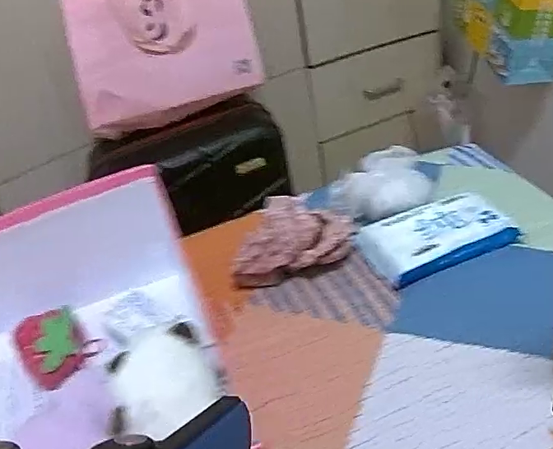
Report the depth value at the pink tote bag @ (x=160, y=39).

Approximately 1.026 meters

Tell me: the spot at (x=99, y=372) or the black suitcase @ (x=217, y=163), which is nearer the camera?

The spot at (x=99, y=372)

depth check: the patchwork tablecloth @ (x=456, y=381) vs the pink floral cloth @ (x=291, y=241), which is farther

The pink floral cloth

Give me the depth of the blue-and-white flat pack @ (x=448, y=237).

Approximately 0.480 meters

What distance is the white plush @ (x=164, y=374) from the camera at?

Approximately 0.352 meters

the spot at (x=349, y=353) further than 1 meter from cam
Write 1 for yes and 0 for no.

0

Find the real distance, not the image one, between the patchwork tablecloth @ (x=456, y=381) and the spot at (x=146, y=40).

Approximately 0.836 meters

